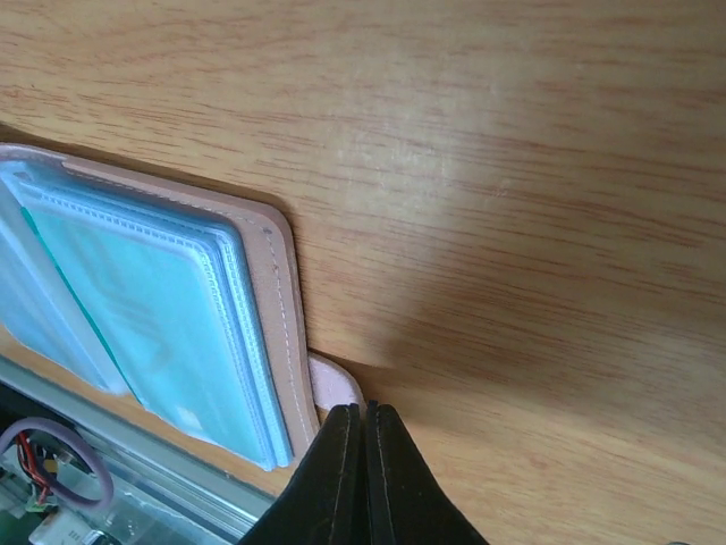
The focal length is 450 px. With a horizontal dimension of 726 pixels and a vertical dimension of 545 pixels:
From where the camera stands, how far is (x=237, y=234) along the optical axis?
0.084 metres

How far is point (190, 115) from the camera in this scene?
3.08 inches

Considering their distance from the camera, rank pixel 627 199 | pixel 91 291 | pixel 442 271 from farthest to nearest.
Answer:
pixel 91 291 → pixel 442 271 → pixel 627 199

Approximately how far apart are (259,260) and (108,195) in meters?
0.036

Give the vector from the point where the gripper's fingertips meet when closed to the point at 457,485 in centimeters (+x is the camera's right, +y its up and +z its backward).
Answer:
(2.5, -2.3, -2.2)

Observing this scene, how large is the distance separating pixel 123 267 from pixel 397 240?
0.066 meters

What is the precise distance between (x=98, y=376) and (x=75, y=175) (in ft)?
0.324

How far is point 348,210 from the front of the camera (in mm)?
76

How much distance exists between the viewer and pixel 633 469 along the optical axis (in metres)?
0.084

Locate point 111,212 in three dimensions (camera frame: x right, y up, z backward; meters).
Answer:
(-0.050, 0.011, -0.089)

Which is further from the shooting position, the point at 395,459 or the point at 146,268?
the point at 146,268

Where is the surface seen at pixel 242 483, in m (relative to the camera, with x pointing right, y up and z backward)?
(-0.058, -0.105, -0.218)

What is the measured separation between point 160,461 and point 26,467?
0.164 m

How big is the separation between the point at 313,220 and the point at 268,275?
15 millimetres

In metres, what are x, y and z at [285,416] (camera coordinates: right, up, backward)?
(-0.020, -0.039, -0.119)

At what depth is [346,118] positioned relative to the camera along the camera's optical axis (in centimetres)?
6.5

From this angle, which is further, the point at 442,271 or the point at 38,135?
the point at 38,135

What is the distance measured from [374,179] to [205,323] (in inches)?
2.13

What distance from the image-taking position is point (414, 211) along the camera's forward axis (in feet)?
0.228

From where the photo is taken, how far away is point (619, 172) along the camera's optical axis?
53mm

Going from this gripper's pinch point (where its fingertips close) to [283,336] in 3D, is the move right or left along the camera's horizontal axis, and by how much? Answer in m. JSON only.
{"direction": "left", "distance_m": 0.017}

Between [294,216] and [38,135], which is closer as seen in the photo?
[294,216]

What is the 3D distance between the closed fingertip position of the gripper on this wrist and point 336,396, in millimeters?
15

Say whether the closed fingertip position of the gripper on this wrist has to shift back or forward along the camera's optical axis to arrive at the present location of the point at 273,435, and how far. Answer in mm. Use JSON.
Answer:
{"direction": "forward", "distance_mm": 32}

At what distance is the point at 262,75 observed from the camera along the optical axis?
6.7 centimetres

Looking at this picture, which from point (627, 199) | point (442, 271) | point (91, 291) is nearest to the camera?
point (627, 199)

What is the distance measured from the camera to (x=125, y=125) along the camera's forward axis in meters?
0.088
